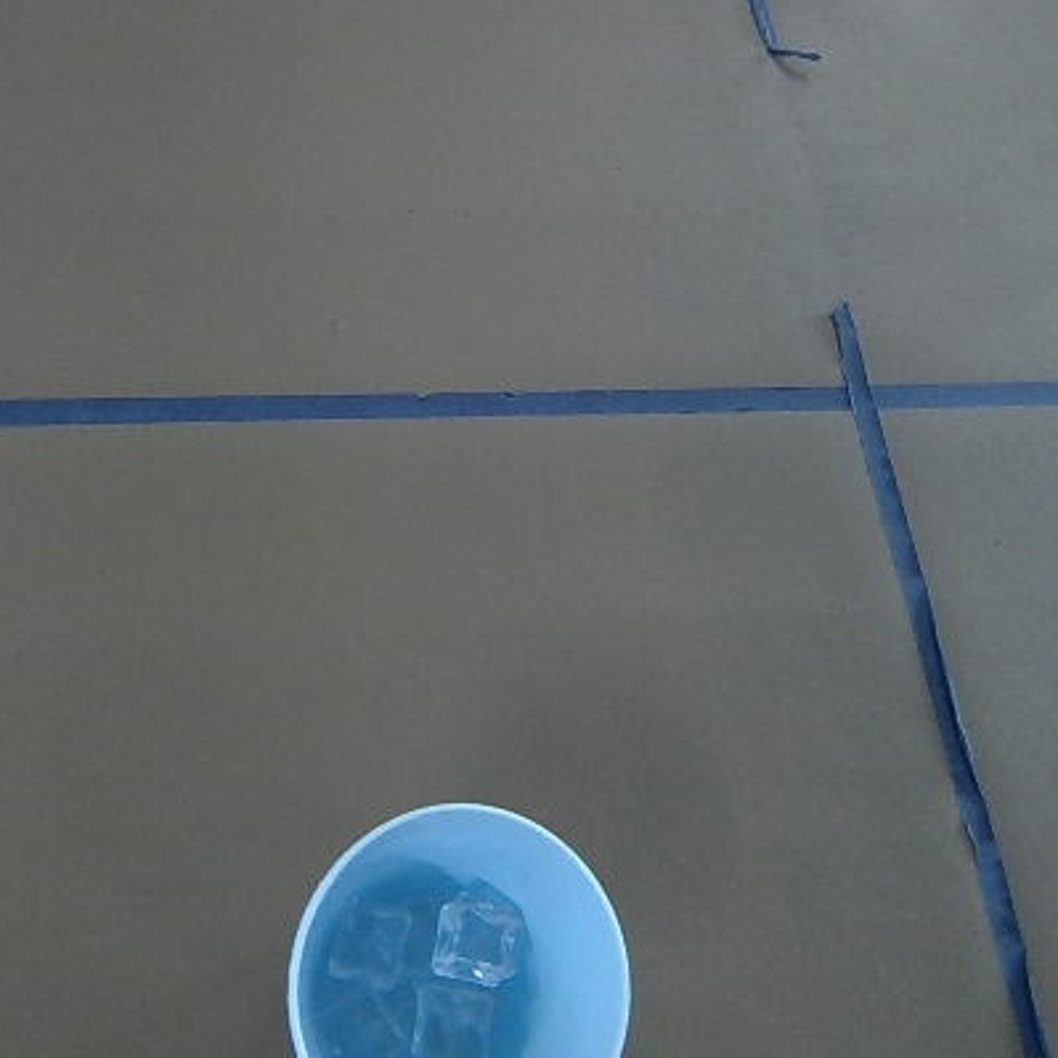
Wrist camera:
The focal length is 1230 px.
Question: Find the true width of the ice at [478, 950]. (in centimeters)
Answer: That'd be about 2.2cm.

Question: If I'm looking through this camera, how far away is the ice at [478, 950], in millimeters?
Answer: Approximately 328mm.

